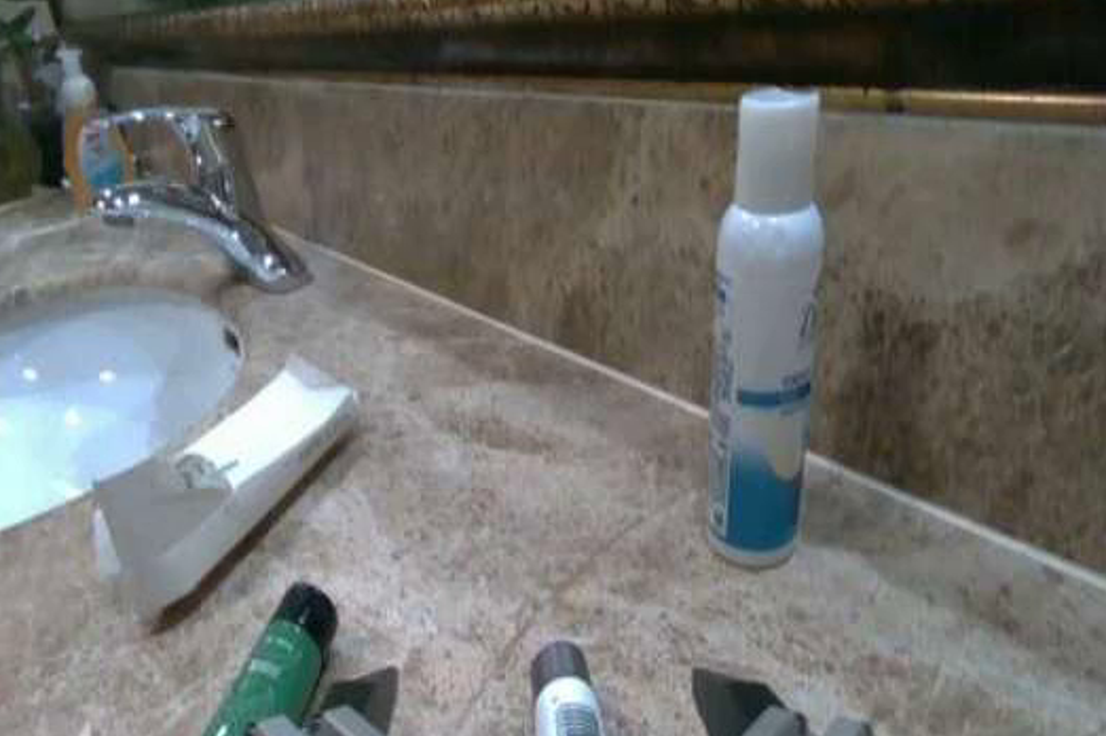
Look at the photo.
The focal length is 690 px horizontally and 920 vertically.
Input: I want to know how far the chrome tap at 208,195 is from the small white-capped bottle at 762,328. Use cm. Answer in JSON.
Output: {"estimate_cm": 54}
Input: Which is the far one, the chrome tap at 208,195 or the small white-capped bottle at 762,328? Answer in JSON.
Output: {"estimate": "chrome tap"}
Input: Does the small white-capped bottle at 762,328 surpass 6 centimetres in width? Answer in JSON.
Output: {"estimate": false}
